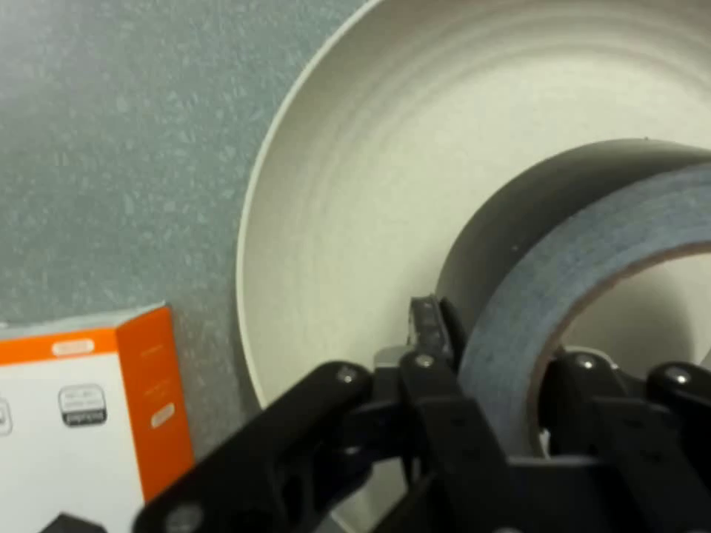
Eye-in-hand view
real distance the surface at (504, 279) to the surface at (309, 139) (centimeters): 11.8
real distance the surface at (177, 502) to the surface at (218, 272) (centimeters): 16.7
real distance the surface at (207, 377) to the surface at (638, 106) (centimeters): 21.6
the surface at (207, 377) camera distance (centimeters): 25.3
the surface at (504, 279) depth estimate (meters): 0.119
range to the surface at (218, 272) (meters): 0.246
